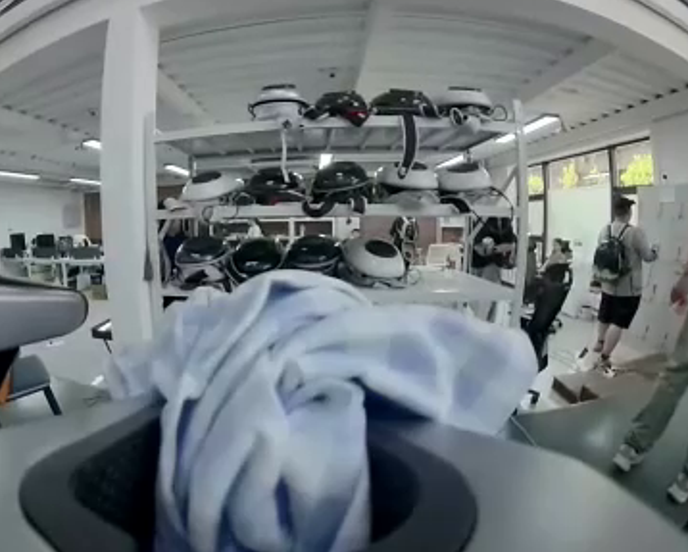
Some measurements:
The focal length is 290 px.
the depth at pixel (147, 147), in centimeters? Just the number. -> 117.1
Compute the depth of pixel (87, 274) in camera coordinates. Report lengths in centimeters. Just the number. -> 425.3
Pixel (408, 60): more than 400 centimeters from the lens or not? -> No
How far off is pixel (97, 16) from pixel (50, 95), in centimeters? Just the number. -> 180.1
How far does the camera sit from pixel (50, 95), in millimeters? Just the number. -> 1634
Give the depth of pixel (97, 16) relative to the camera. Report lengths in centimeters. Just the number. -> 87.1
